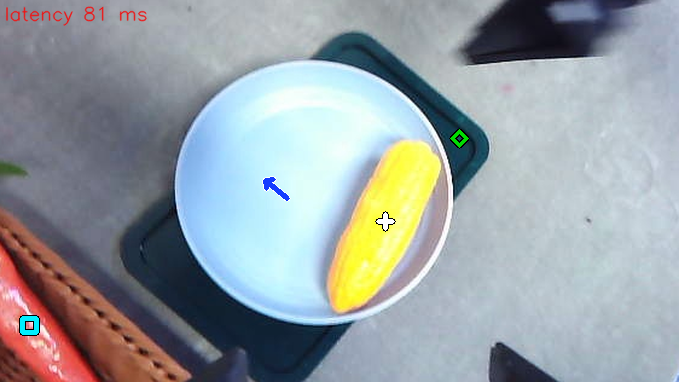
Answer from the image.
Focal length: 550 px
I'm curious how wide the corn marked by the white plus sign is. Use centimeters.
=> Something like 4.6 centimeters.
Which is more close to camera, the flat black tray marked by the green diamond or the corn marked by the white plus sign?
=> I'd say the corn.
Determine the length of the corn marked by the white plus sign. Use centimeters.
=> 14.2 centimeters or so.
